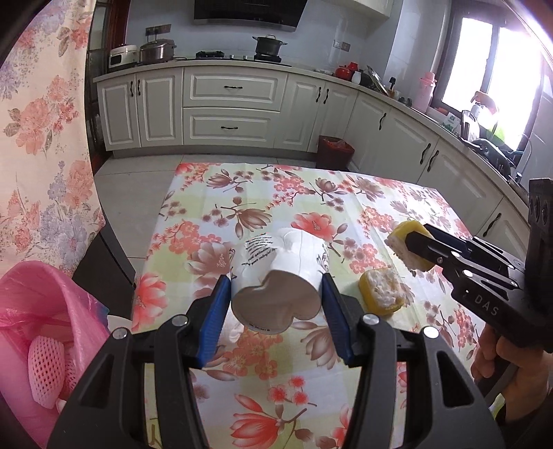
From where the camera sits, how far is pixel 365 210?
16.10 inches

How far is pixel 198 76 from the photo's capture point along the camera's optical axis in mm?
1144

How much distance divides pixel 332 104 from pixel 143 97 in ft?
4.785

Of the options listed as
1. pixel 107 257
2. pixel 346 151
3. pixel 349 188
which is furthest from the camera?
pixel 346 151

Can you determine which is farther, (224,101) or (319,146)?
(319,146)

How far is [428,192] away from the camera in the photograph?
0.560m

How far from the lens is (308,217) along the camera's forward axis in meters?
0.362

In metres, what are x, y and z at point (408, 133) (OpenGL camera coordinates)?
(0.757, 0.533, -0.954)

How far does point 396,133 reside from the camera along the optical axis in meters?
1.051

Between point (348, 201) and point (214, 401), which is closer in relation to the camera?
point (214, 401)

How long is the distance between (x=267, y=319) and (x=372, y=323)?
0.064 meters

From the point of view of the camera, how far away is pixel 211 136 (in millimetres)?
1510

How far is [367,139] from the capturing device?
1.341 metres

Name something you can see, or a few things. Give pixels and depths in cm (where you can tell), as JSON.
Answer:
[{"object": "dark red bin", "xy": [335, 151], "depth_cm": 150.3}, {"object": "pink bag", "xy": [41, 311]}, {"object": "flowered tablecloth", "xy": [262, 193], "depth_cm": 38.7}, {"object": "squashed white paper cup", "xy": [279, 273], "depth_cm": 10.5}]

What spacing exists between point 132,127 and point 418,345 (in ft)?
6.283

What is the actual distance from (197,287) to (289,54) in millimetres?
2082

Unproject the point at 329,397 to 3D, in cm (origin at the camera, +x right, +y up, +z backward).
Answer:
(5.9, -18.5, -17.1)

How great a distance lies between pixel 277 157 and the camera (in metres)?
1.749
